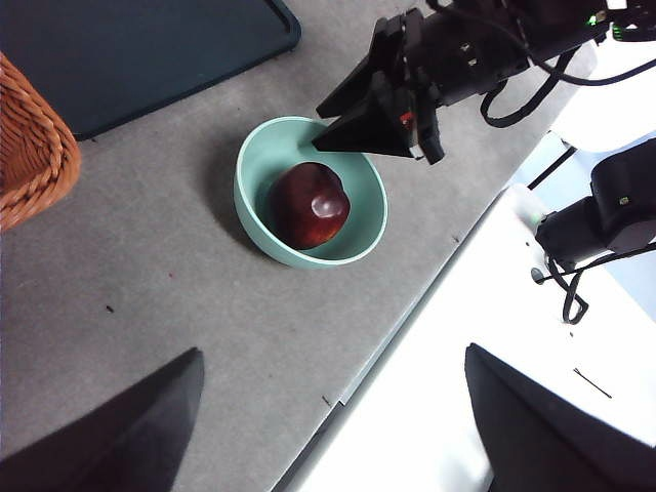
How far do you reckon the surface at [444, 160] is from the surface at [478, 72]? Answer: 20.9 cm
I want to know how far the surface at [195, 298] is from the surface at [561, 378]. Answer: 36.9 cm
The surface at [581, 243] to the surface at [401, 458], how far? Answer: 29.7 cm
Distance of the surface at [561, 378] from the lens? Answer: 47.1 cm
the depth at the surface at [401, 458]? Answer: 35.3 cm
How much farther than the surface at [195, 298] is the surface at [581, 243] from the camera? Answer: 16.3 cm
Work out how far the surface at [367, 472] is from the camera's viewpoint. Answer: 33.7 cm
How far off is the surface at [444, 160] from whoever took this picture? Answer: 51.5 cm
